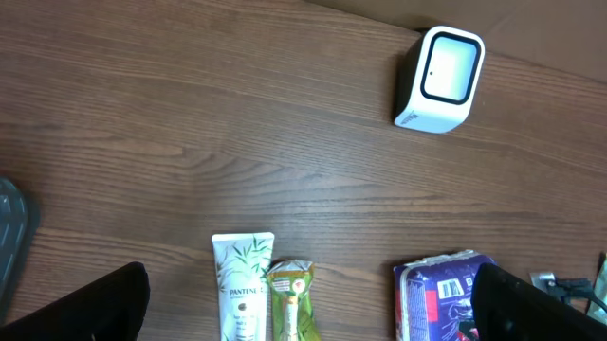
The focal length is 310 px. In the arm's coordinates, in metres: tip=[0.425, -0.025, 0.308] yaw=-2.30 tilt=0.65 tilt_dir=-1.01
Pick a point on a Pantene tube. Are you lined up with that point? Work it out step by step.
Pantene tube: pixel (243, 250)
Where the gripper would land if lowered straight down: (253, 235)
Error right in the image ≈ -0.012 m
Error up in the image ≈ -0.018 m
Image right, in the arm's axes = (cos(yaw), sin(yaw)) = (cos(-2.30), sin(-2.30)) = (-0.666, -0.746)
Image up, in the arm's axes = (-sin(yaw), cos(yaw)) = (0.746, -0.666)
Move = error right × image right + error up × image up = -0.012 × (-0.666, -0.746) + (-0.018) × (0.746, -0.666) = (-0.005, 0.021) m
Target = tip + move = (0.425, -0.025) + (-0.005, 0.021) = (0.420, -0.004) m
Length of the move = √((-0.005)² + 0.021²) = 0.022 m
Lined up (within 0.02 m)? 0.022 ≥ 0.02, so no
